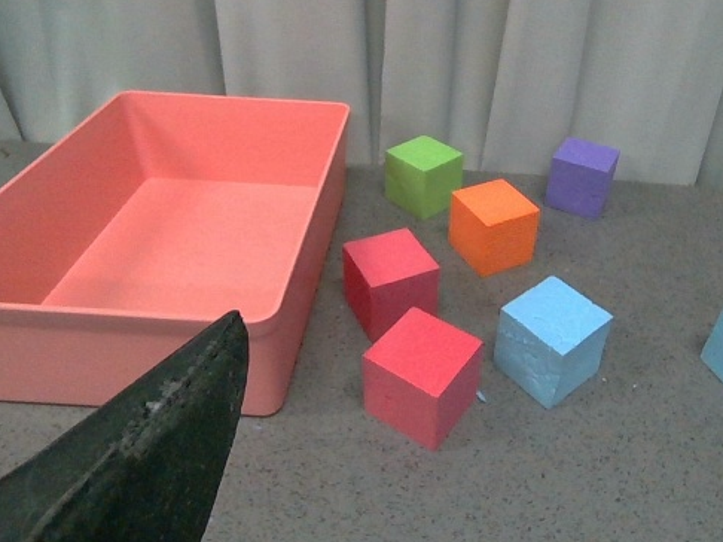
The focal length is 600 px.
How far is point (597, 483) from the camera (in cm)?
38.6
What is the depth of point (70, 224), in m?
0.529
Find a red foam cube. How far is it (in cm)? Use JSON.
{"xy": [393, 276], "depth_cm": 45.6}
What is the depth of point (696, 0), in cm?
60.5
